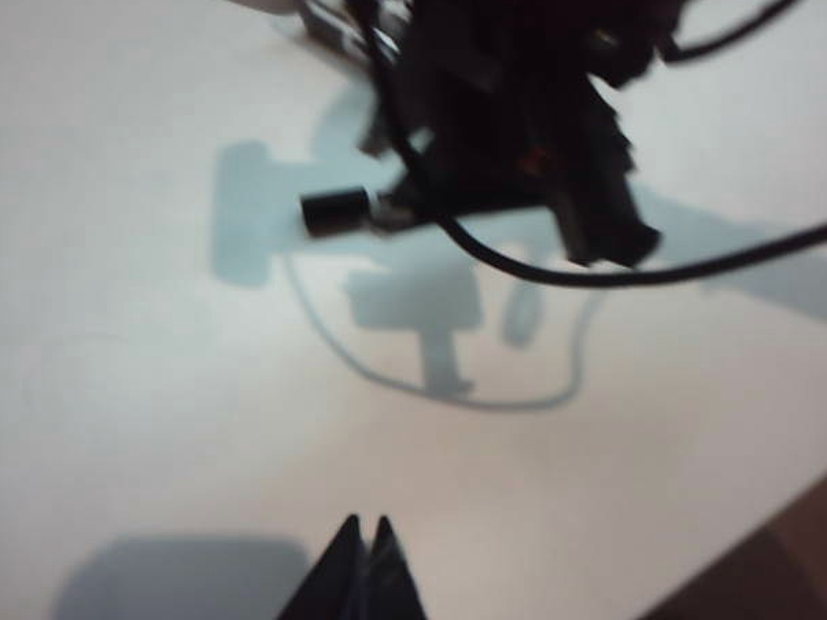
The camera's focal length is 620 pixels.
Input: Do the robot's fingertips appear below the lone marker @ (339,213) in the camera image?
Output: yes
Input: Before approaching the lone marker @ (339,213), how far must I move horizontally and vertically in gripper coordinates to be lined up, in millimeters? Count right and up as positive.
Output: [-34, -30]
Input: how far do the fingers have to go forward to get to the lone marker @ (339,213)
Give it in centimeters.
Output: 21.1
